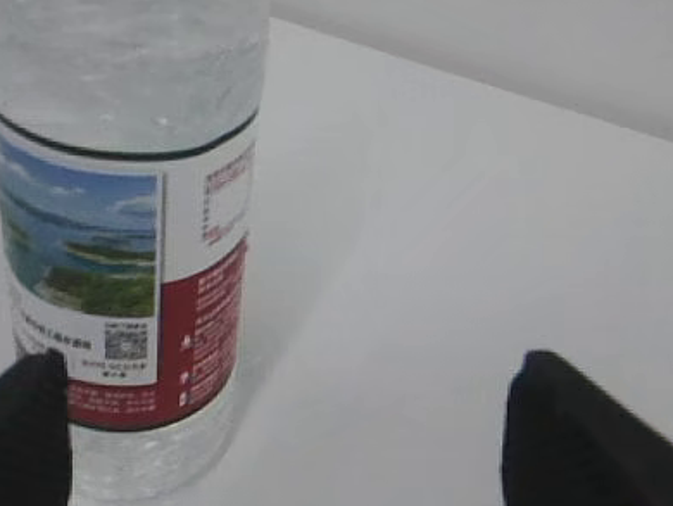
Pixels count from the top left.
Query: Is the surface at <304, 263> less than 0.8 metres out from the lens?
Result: yes
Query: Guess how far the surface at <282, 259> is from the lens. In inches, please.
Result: 13.4 inches
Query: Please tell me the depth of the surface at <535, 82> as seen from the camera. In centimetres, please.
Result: 49.6 centimetres
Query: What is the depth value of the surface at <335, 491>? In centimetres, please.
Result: 26.0 centimetres
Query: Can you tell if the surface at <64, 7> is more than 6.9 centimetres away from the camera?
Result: yes
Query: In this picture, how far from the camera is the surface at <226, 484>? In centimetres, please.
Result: 25.6 centimetres
